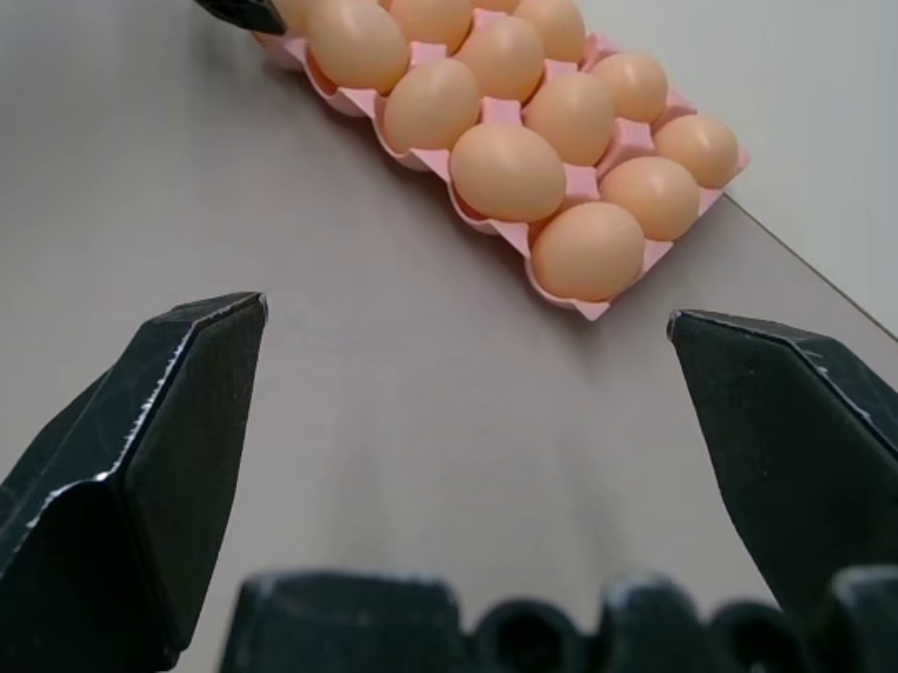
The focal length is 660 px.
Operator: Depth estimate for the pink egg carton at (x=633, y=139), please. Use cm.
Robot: ~29.8 centimeters.
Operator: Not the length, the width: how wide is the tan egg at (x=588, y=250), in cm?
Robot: ~4.3 centimeters.
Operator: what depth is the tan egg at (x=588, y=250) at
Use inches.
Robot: ~10.1 inches.
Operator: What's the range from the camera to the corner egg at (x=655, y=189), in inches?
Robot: ~10.9 inches.
